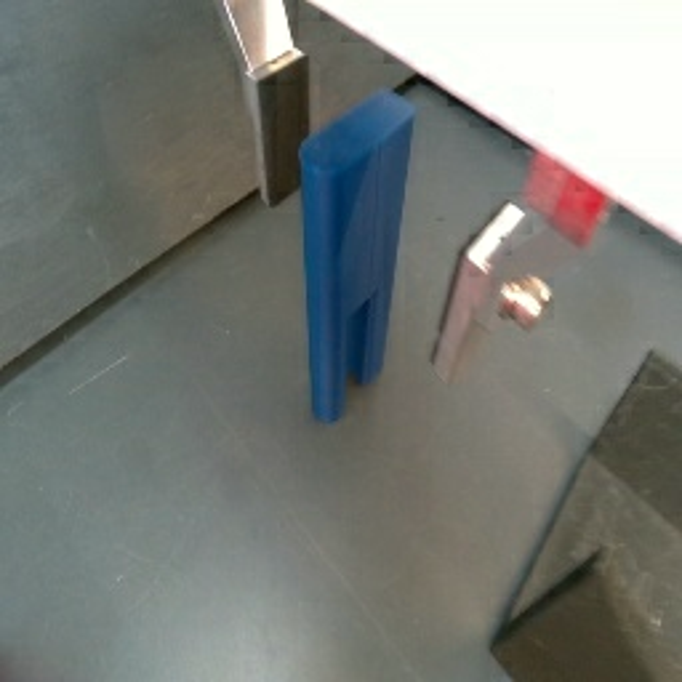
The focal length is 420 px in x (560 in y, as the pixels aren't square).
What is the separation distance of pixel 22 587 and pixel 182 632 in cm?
6.4

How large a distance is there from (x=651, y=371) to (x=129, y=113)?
0.851ft

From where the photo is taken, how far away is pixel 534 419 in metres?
0.192

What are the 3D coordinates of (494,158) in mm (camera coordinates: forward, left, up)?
(288, -112, 96)

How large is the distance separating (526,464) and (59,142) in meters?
0.246

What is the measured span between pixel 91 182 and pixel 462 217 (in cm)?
20.8

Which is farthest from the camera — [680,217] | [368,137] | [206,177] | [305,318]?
[206,177]

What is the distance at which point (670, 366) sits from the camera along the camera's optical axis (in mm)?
161

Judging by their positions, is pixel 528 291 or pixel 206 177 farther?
pixel 206 177

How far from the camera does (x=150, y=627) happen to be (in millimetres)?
150

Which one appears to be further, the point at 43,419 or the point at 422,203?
the point at 422,203

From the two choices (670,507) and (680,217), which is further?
(670,507)

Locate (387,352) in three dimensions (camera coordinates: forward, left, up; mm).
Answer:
(209, -27, -3)

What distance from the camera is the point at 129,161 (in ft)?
0.717

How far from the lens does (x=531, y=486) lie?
17.7 cm

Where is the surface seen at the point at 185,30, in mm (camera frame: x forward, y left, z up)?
(231, 83, 131)

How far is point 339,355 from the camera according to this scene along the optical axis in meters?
0.162

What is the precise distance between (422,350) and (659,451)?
0.331ft

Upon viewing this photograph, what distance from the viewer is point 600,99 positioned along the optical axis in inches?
2.48

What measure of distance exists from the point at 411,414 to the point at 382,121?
104 mm

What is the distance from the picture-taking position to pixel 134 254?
22.1 cm

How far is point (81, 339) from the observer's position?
0.211m

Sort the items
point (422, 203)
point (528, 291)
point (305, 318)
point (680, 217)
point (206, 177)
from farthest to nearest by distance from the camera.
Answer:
point (422, 203), point (206, 177), point (305, 318), point (528, 291), point (680, 217)
